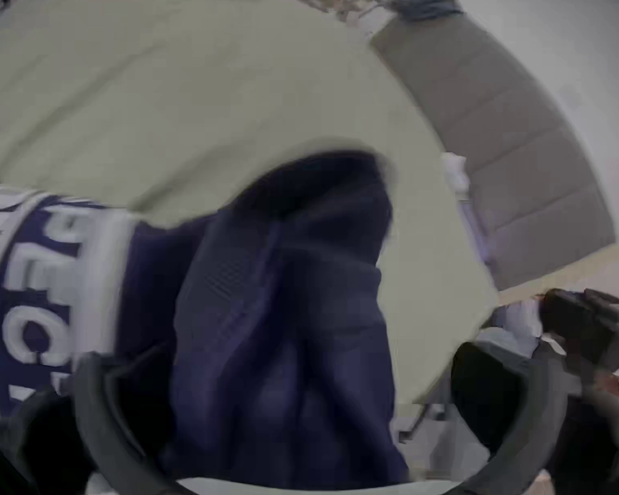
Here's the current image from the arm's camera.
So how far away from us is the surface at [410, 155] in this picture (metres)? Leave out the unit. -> 0.363
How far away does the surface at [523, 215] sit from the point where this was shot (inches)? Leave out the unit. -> 15.5
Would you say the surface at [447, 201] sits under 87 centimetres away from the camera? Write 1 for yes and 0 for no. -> 1
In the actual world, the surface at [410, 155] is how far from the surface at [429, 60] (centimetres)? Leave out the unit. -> 53.3
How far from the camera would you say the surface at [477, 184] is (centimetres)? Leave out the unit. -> 48.9
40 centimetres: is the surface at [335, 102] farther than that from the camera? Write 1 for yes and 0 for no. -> 0
